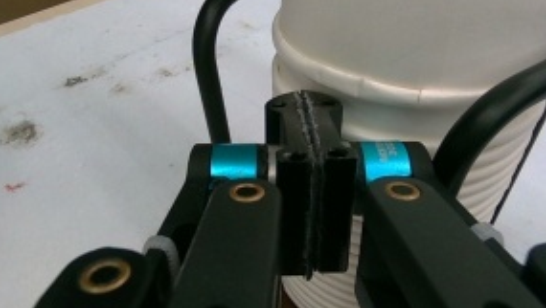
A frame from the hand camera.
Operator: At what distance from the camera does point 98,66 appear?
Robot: I'd say 34.7 centimeters.
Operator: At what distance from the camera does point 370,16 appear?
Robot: I'd say 8.9 centimeters.
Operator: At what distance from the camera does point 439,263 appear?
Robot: I'd say 5.7 centimeters.
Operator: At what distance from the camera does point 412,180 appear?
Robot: I'd say 7.7 centimeters.
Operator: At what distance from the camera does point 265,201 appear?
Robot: I'd say 7.2 centimeters.
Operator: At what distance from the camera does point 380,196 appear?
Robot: I'd say 7.2 centimeters.
